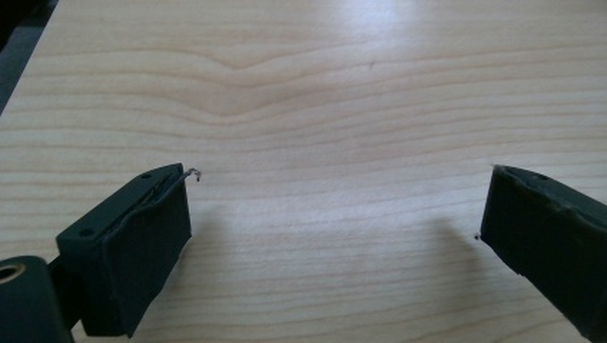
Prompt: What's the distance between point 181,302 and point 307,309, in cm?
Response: Approximately 3.9 centimetres.

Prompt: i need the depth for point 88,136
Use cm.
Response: 12.3 centimetres from the camera.

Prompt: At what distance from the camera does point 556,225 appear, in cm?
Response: About 6.5 centimetres.

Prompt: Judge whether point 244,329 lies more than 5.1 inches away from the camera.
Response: No.

